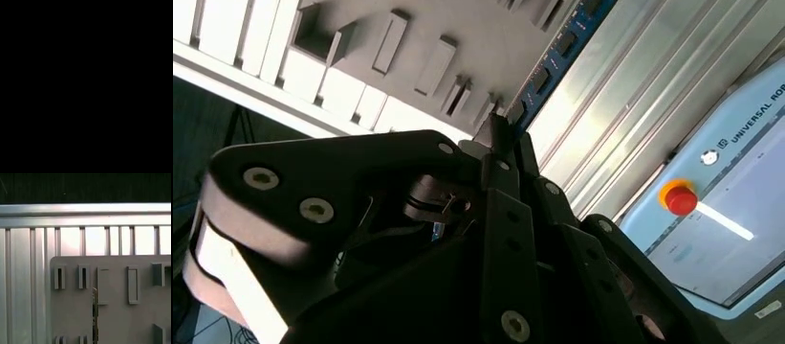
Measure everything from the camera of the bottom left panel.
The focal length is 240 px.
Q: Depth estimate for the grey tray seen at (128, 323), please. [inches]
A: It's roughly 14.6 inches from the lens.
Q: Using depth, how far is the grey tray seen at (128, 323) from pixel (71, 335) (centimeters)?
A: That's roughly 9.1 centimeters.
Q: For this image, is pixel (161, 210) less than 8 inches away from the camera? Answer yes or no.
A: No.
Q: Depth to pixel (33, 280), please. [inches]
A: Looks like 14.8 inches.
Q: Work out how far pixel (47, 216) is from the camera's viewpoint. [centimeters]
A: 38.5 centimeters from the camera.
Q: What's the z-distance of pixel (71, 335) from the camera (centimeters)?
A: Looks like 36.7 centimeters.
